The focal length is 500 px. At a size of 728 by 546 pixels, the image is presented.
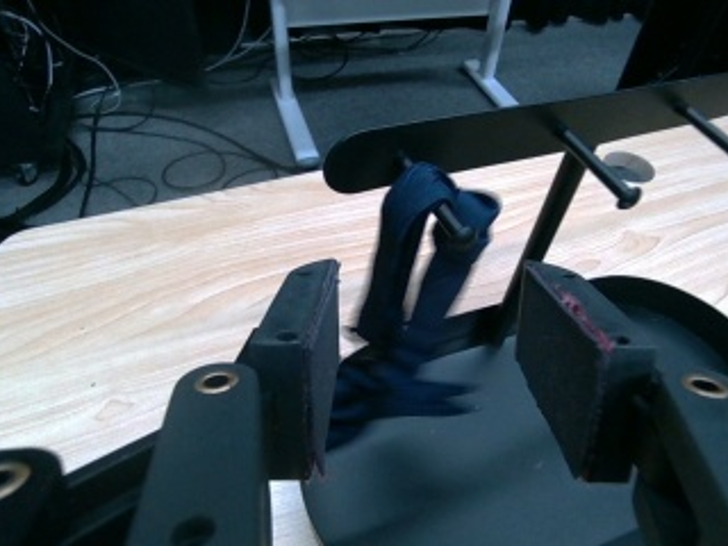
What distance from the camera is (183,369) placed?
0.319 m

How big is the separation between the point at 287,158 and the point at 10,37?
2.604 ft

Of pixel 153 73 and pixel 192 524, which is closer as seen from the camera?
pixel 192 524

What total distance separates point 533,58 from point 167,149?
4.771ft

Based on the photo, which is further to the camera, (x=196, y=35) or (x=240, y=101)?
(x=240, y=101)

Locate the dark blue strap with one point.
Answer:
(424,258)

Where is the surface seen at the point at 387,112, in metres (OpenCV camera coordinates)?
(0.082, -0.543, 1.670)

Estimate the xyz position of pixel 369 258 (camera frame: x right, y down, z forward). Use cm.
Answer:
(0.5, -1.1, 38.6)

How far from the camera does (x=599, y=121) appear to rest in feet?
0.617

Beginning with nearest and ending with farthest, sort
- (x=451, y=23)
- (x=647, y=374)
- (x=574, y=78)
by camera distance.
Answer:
(x=647, y=374) < (x=574, y=78) < (x=451, y=23)

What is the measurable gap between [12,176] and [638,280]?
1585 mm

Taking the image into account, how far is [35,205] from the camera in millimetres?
1301

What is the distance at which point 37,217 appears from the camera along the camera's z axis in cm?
128.6

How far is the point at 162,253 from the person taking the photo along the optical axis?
382mm

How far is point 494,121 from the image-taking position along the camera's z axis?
0.167 m

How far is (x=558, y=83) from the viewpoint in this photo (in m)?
1.849

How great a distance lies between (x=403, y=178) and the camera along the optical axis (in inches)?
5.97

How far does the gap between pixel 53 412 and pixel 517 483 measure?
0.275 meters
